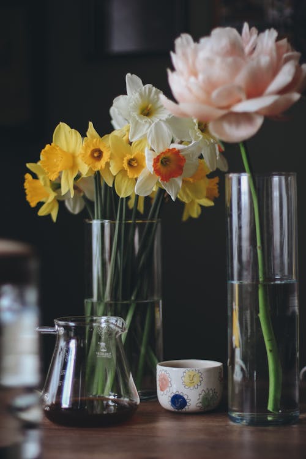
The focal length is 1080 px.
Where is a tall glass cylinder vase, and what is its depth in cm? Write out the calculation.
Position in the image: (262, 299)
Edge pixels: (262, 174), (264, 424)
Apparent span = sqrt((264 - 262)**2 + (424 - 174)**2) = 250 px
Physical span ~ 29.6 cm
Depth = focal length * physical span / apparent span = 1080 * 29.6 / 250 = 127.9 cm
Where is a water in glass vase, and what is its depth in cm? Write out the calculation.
Position in the image: (256, 352)
Edge pixels: (261, 423), (265, 283)
Apparent span = sqrt((265 - 261)**2 + (423 - 283)**2) = 140 px
Physical span ~ 16.7 cm
Depth = focal length * physical span / apparent span = 1080 * 16.7 / 140 = 128.8 cm
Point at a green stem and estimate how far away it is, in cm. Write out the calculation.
Position in the image: (265, 303)
Edge pixels: (243, 144), (276, 412)
Apparent span = sqrt((276 - 243)**2 + (412 - 144)**2) = 270 px
Physical span ~ 31.8 cm
Depth = focal length * physical span / apparent span = 1080 * 31.8 / 270 = 127.2 cm
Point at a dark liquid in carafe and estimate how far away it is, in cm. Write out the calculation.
Position in the image: (91, 412)
Edge pixels: (46, 414), (136, 408)
Apparent span = sqrt((136 - 46)**2 + (414 - 408)**2) = 90 px
Physical span ~ 10.7 cm
Depth = focal length * physical span / apparent span = 1080 * 10.7 / 90 = 128.4 cm
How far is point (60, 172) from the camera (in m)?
1.455
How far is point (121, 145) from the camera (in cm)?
138.2
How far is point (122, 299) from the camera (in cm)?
141.4
